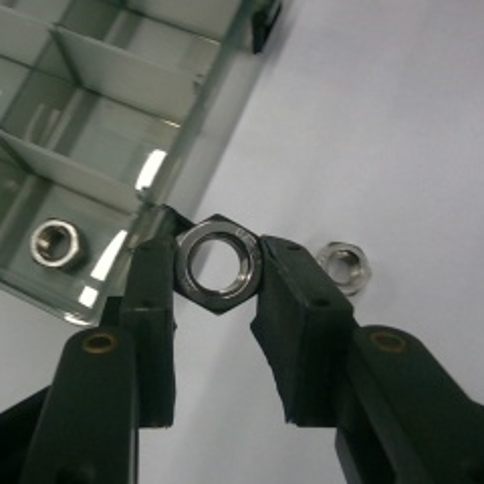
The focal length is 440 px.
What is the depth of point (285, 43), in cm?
21.2
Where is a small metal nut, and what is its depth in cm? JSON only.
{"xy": [343, 255], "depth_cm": 18.1}
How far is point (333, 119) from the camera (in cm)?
20.2
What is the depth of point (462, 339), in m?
0.18
